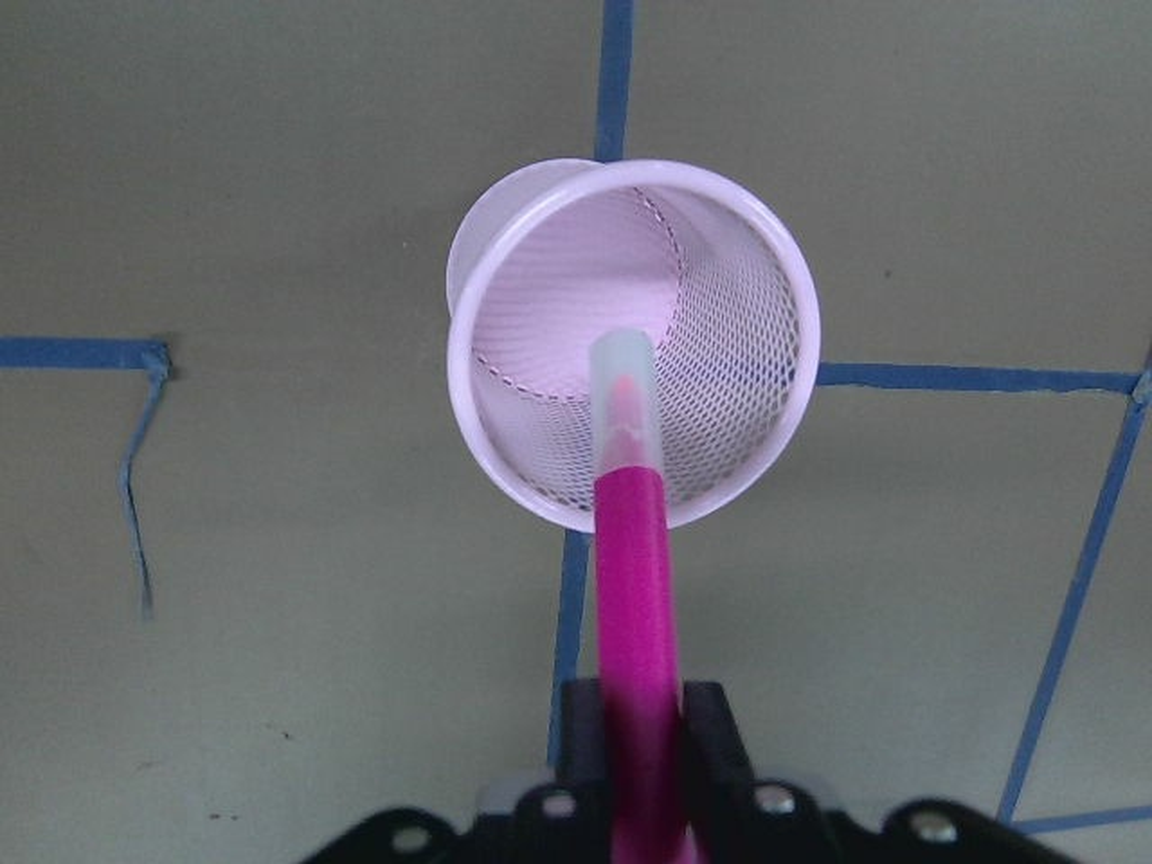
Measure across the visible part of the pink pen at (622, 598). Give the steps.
Actual size ≈ 1.5 cm
Edge pixels: (596, 601), (671, 595)
Apparent size = √((671 − 596)² + (601 − 595)²) = 75 px
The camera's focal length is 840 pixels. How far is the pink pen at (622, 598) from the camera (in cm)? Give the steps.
Depth = focal length × actual size / apparent size = 840 × 1.5 / 75 = 16.8 cm
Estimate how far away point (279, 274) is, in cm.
26.7
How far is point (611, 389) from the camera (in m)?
0.187
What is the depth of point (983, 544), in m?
0.364
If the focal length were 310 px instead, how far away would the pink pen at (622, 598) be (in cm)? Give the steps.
Depth = focal length × actual size / apparent size = 310 × 1.5 / 75 = 6.2 cm
